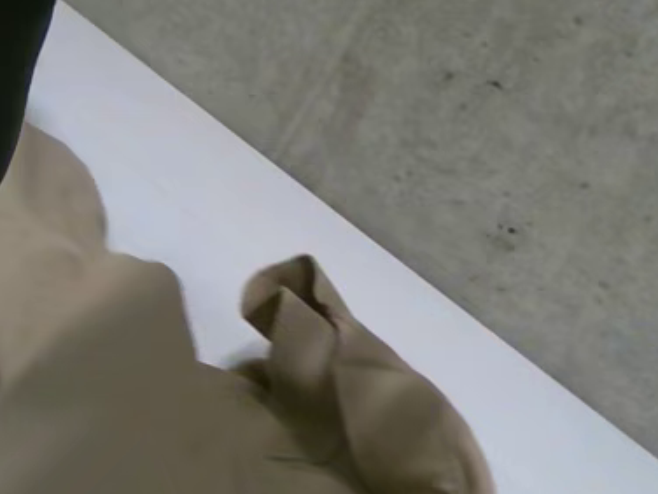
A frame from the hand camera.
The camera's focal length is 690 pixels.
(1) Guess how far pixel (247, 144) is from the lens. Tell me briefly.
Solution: About 62.9 cm.
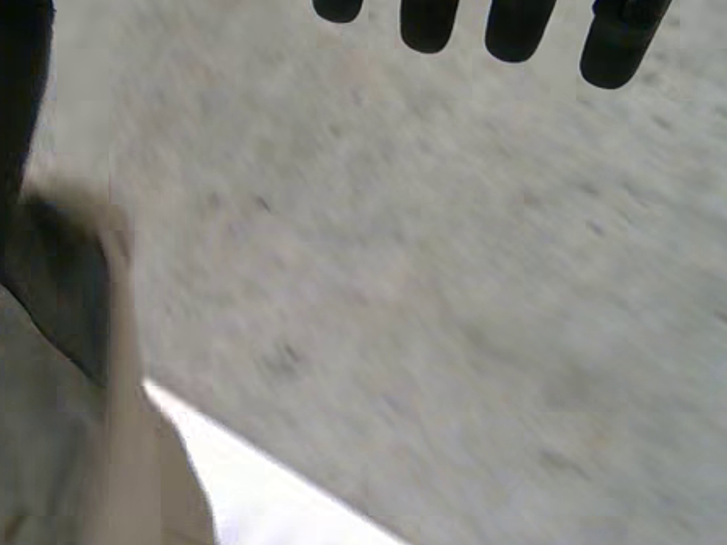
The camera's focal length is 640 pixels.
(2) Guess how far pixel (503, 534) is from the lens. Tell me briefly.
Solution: About 46.5 cm.
